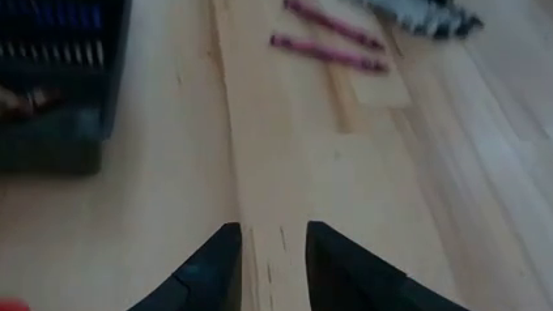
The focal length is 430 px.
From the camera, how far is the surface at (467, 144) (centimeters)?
30.1cm

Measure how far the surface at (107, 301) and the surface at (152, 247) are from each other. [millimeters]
33mm

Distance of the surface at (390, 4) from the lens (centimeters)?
37.8cm

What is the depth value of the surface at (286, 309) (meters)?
0.203m

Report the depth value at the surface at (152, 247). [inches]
8.1in

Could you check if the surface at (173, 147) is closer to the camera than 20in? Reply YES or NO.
YES

